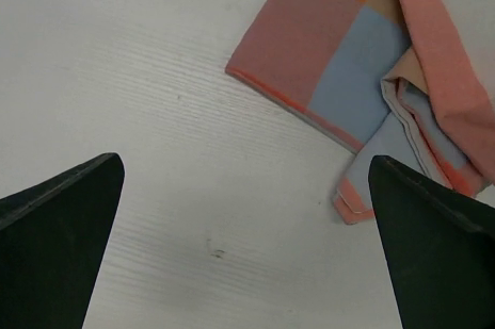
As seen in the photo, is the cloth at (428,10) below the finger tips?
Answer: no
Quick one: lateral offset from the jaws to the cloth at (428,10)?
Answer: 0.137 m to the right
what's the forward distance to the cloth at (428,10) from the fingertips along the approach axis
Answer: 0.192 m
